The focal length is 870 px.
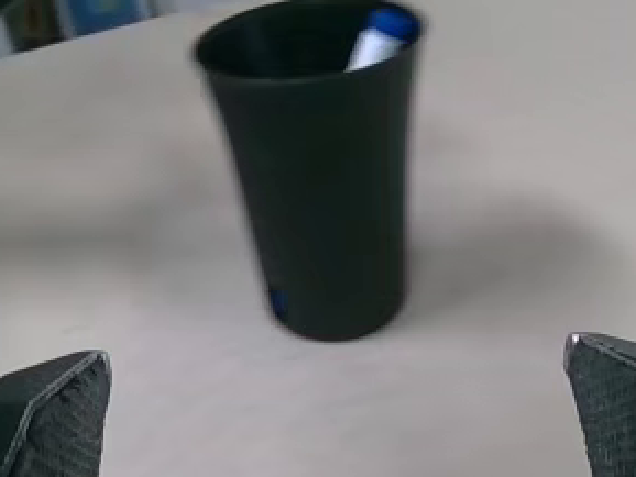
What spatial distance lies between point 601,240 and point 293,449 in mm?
170

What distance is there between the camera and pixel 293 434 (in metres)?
0.303

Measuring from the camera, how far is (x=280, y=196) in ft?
1.025

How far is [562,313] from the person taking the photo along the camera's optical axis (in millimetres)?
345

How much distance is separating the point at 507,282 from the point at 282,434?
4.71 inches

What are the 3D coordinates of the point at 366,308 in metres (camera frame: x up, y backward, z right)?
(-0.027, -0.338, 0.018)

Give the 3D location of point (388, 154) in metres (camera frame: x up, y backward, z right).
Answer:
(0.029, -0.313, 0.024)

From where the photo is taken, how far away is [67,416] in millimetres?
84

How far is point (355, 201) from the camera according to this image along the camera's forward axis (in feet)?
1.027

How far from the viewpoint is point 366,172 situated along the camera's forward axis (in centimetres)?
30.9

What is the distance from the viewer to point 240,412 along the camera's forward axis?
0.316 meters

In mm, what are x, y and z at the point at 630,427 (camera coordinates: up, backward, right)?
(-19, -89, 31)

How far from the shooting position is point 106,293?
0.391 m

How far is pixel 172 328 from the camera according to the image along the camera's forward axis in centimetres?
36.3
